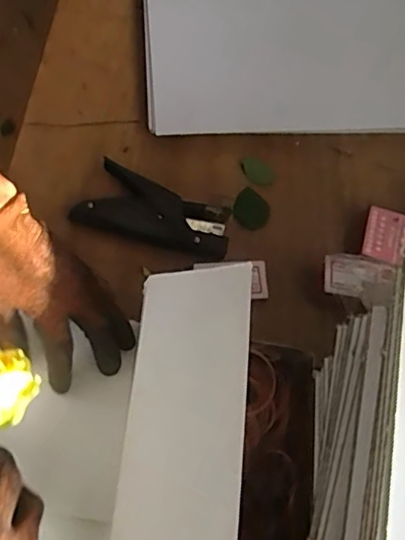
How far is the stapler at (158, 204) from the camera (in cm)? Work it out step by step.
Opposite edges: (91, 199), (220, 261)
Physical span ≈ 14.4 cm
Span in the image = √((220 − 91)² + (261 − 199)²) = 143 px
Focal length ≈ 560 px
Depth = focal length × physical span / span in the image = 560 × 14.4 / 143 = 56.4 cm
